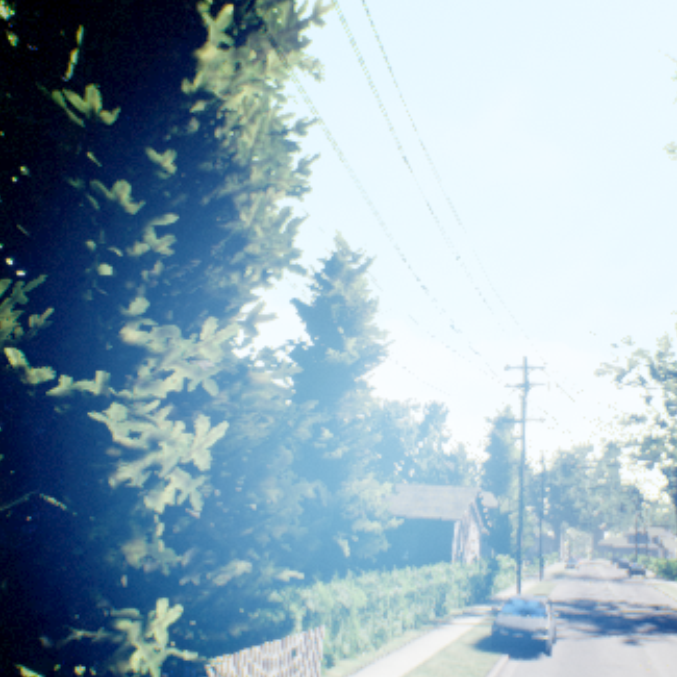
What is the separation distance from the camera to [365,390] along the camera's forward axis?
126 ft

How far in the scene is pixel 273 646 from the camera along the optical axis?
43.4 ft

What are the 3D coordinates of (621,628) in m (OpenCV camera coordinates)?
(12.75, 13.06, 28.02)

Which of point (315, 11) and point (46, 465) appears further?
point (315, 11)

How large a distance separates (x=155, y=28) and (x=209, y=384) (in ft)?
17.6

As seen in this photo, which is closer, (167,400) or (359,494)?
(167,400)

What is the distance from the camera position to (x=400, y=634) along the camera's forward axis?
23.6m

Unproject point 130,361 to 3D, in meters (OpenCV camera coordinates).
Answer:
(-2.49, 0.30, 8.78)

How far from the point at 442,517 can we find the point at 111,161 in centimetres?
3185

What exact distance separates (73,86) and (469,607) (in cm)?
3205

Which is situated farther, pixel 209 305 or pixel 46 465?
pixel 209 305

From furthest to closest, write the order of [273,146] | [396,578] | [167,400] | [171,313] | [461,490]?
[461,490] → [396,578] → [273,146] → [167,400] → [171,313]

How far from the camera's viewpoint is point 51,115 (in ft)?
33.0

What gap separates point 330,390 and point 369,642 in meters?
20.3

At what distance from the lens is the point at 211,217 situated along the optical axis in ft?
32.4

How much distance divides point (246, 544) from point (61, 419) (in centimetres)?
297

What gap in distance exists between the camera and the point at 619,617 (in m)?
32.3

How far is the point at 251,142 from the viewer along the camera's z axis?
31.0 feet

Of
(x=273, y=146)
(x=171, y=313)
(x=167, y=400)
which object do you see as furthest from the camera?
(x=273, y=146)

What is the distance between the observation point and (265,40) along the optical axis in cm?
1137

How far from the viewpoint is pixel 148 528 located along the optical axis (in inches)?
267

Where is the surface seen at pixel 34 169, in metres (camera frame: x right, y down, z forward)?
(-3.62, -2.05, 8.95)

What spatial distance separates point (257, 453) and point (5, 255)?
3.48m
